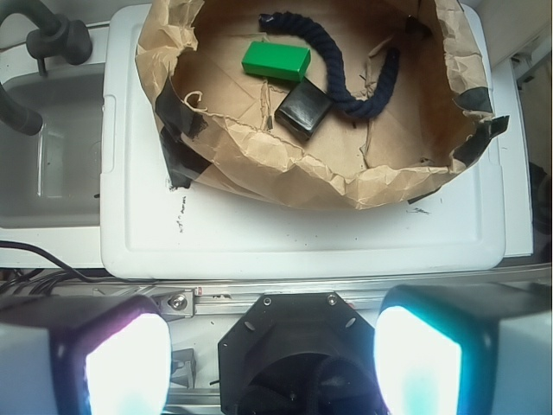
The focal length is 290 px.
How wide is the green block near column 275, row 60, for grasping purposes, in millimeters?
About 33mm, judging by the image.
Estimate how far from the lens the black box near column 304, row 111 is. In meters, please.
Somewhere near 0.270m.
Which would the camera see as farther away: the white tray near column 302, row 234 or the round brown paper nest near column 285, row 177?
I think the white tray.
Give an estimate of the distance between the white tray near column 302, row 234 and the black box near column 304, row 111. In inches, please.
Just about 4.7in.
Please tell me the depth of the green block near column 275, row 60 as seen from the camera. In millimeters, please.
Estimated at 269mm.
